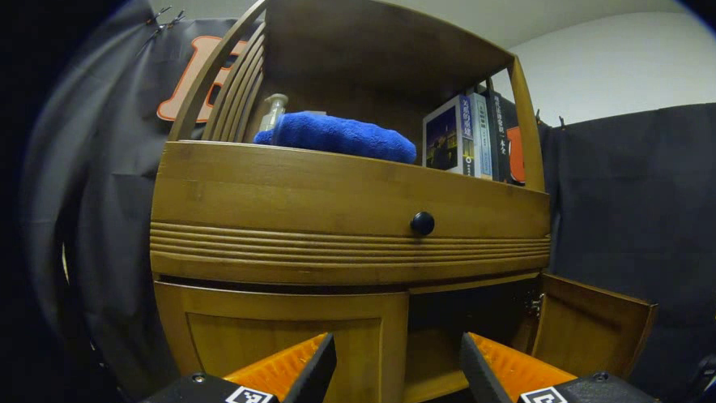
Straight-line distance, the surface at (x=381, y=121) to the surface at (x=402, y=114), in metres? Format: JSON
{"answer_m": 0.070}

Could you estimate how far the surface at (x=381, y=121) is from the camera, in metres? Format: JSON
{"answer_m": 0.668}

How far away from the viewer does the surface at (x=241, y=114) sit, in metres? Format: JSON
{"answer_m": 0.533}

In the actual world, the surface at (x=302, y=28) is how far from the surface at (x=596, y=242), in metres? Format: JSON
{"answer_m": 1.275}

